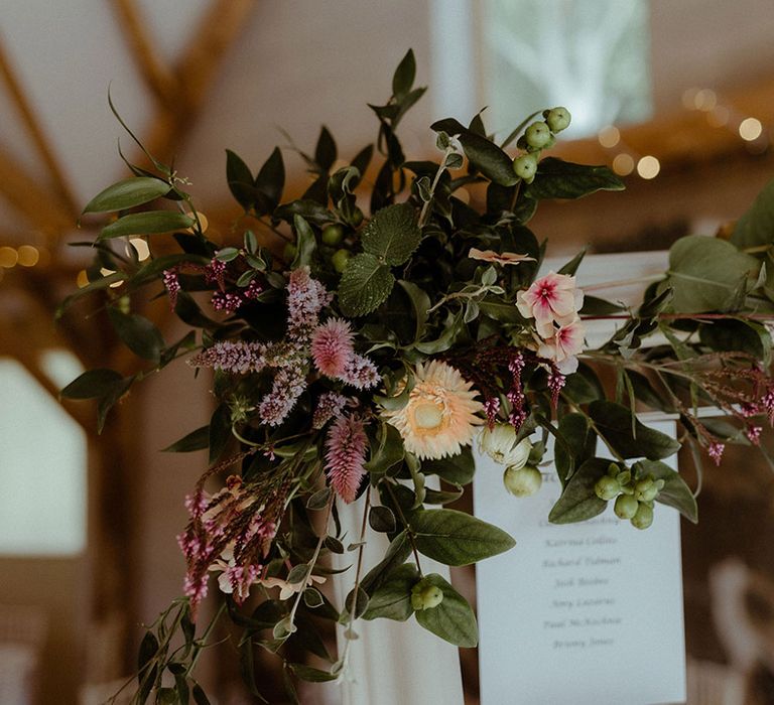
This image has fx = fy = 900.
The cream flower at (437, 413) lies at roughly 20 inches from the camera.
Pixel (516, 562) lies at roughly 25 inches from the camera.
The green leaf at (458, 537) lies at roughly 21 inches from the camera.
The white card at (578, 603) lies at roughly 26 inches from the camera.
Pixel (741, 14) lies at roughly 34 inches from the camera.
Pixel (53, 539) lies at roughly 34 inches from the camera.
